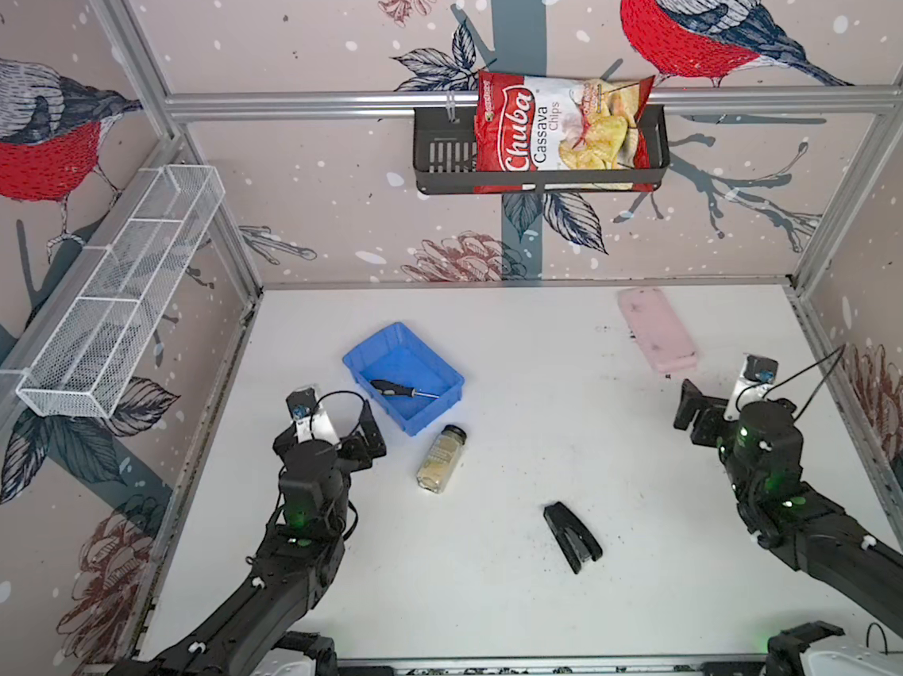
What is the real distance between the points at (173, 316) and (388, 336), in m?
0.371
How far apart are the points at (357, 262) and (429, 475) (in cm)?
52.8
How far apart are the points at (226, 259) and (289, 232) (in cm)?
14.5
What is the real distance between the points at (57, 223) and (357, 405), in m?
0.509
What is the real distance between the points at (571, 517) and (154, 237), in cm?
76.2
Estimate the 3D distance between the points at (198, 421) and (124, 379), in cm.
41.1
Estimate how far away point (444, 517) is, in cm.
92.4
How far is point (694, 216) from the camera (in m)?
1.159
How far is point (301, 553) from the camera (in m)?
0.631
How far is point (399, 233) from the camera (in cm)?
118.4
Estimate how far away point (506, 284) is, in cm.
128.1
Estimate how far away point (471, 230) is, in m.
1.190
